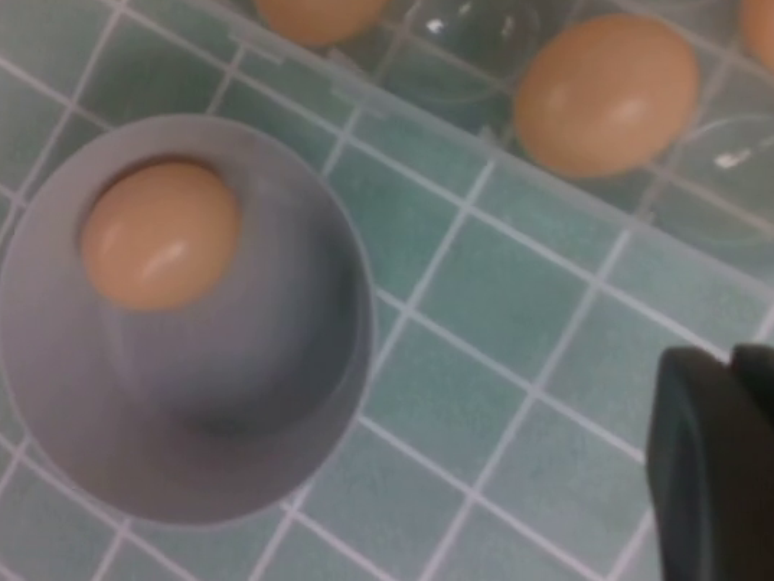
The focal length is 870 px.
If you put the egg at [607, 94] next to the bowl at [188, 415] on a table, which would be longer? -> The bowl.
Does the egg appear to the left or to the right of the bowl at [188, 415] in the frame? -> Right.
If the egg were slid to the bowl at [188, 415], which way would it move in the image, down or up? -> Down.
